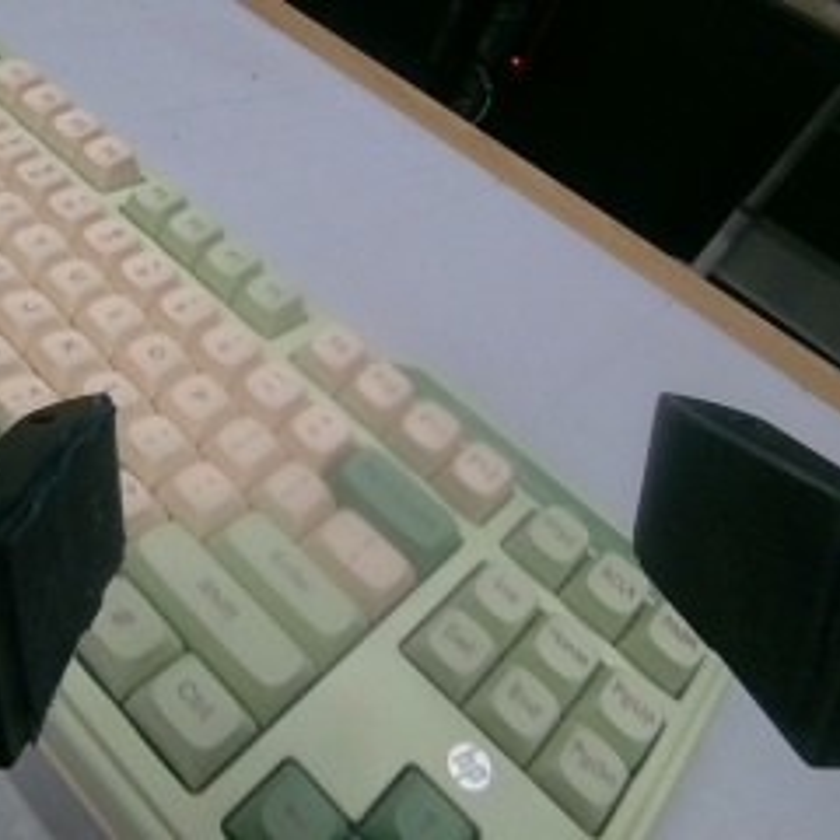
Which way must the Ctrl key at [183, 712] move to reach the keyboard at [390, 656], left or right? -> right
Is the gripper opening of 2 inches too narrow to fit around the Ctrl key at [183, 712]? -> no
